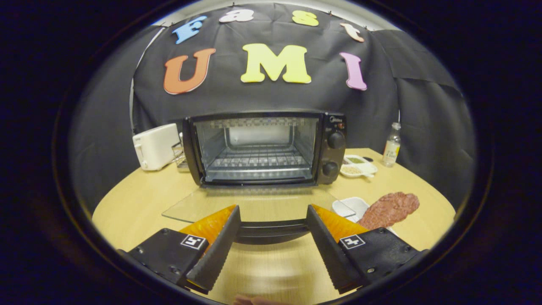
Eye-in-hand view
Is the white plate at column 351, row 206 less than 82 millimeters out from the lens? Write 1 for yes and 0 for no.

0

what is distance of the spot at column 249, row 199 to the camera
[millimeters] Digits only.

282

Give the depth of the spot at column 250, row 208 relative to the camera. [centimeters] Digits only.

25.3

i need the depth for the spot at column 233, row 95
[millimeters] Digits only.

575

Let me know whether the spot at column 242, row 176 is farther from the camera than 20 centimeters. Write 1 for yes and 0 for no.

1

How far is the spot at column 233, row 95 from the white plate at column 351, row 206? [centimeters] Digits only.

66.1

